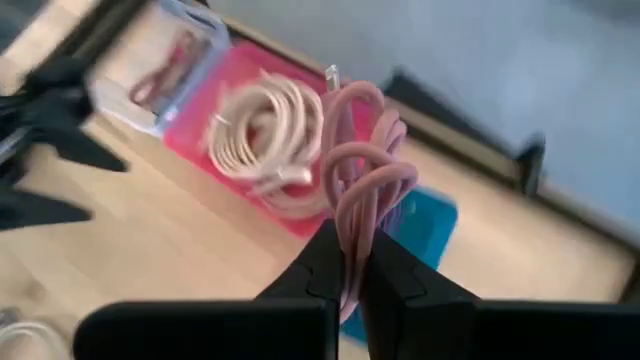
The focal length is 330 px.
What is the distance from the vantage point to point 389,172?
0.084m

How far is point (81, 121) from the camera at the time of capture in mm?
303

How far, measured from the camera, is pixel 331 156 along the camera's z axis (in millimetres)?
89

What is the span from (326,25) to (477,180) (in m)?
1.351

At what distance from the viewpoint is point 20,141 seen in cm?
25.4

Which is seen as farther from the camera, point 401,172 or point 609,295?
point 609,295

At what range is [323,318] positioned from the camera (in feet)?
0.110

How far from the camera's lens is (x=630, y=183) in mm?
1189

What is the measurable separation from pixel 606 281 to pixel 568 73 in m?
1.295

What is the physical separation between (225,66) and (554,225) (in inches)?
19.44

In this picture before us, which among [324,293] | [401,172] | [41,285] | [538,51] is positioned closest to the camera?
[324,293]

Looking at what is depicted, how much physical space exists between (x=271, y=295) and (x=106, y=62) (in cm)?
68.2

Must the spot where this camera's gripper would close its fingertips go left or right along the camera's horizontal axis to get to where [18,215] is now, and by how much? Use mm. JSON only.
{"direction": "left", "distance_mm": 220}

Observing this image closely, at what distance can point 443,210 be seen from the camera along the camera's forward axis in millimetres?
429

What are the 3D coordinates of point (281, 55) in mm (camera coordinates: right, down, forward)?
(-60, -196, 514)

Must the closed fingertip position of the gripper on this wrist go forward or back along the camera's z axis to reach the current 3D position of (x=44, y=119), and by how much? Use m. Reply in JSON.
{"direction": "forward", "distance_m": 0.144}

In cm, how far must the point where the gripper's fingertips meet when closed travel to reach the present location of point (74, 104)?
30.3

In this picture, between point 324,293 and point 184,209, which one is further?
point 184,209

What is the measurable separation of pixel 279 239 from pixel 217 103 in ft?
0.724

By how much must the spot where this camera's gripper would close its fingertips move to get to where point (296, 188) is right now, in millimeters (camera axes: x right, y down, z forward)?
(-43, -5, 354)

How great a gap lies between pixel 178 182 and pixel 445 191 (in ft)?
1.282

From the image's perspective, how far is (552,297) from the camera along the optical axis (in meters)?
0.388

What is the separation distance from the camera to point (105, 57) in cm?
58.3

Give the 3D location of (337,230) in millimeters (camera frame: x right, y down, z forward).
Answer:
(5, 14, 89)

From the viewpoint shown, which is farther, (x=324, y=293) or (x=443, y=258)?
(x=443, y=258)

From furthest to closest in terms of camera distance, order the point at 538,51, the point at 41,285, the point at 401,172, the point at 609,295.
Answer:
the point at 538,51 > the point at 41,285 > the point at 609,295 > the point at 401,172

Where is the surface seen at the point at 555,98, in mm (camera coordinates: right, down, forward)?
(960, -328, 1306)
